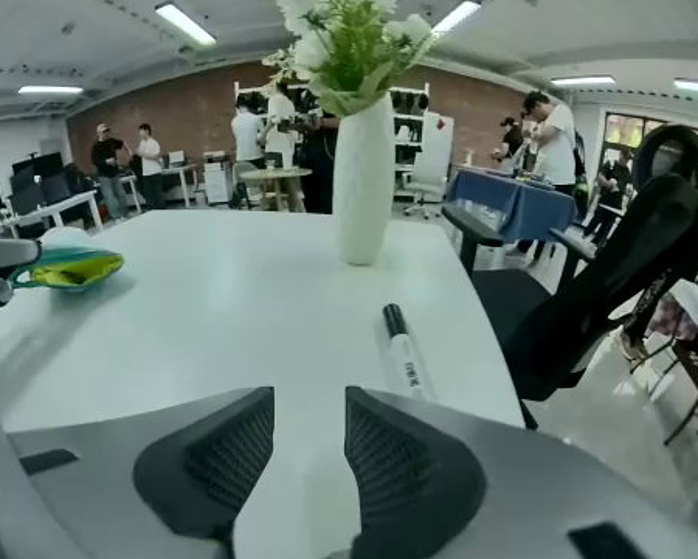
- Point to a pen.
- <405, 350>
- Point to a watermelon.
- I can't see the watermelon here.
